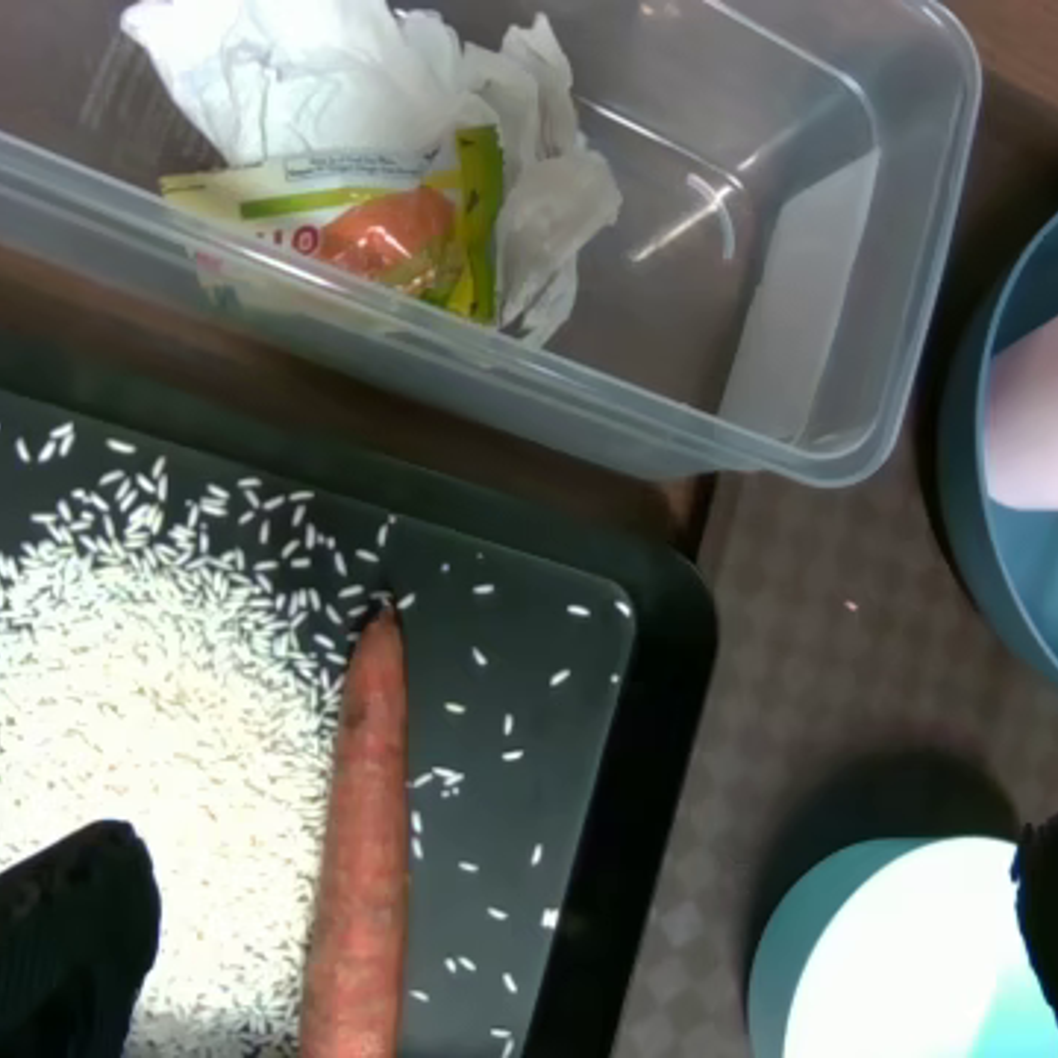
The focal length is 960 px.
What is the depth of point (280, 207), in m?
0.236
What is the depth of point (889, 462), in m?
0.340
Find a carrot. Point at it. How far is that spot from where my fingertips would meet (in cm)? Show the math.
Where the fingertips would meet: pixel (570, 868), depth ≈ 9.5 cm
Carrot: pixel (354, 968), depth ≈ 25.0 cm
Ahead = object depth − fingertip depth = 25.0 − 9.5 = 15.5 cm
Right of the fingertips ≈ -5.9 cm
Down from the fingertips ≈ 8.2 cm
Straight-line distance = √(ahead² + right² + down²) = √(15.5² + (-5.9)² + 8.2²) = 18.5 cm
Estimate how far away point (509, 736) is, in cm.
29.1
